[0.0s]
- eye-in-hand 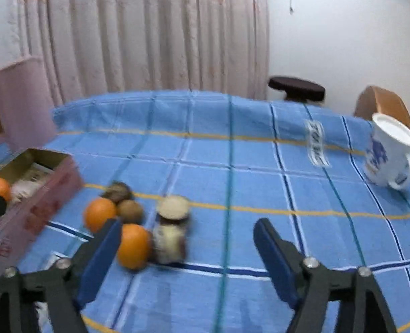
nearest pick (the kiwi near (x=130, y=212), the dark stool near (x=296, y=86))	The kiwi.
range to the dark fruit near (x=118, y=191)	21.5 cm.
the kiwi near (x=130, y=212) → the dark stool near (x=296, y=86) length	197.8 cm.
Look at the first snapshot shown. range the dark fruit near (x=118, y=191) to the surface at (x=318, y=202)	24.0 cm.
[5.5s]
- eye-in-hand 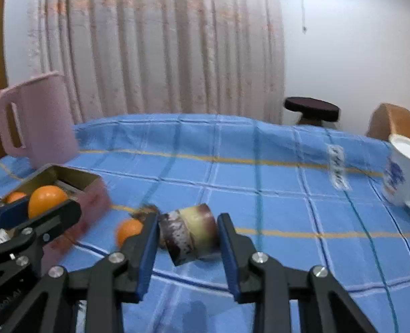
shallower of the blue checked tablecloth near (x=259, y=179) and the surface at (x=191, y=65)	The blue checked tablecloth near (x=259, y=179).
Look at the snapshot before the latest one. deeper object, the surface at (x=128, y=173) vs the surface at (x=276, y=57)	The surface at (x=276, y=57).
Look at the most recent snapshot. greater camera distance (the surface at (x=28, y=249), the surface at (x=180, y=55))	The surface at (x=180, y=55).
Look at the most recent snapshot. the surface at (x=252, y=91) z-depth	195.4 cm.
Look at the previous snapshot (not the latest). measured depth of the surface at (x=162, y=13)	106.6 cm.
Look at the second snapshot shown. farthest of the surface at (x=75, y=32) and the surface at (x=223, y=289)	The surface at (x=75, y=32).
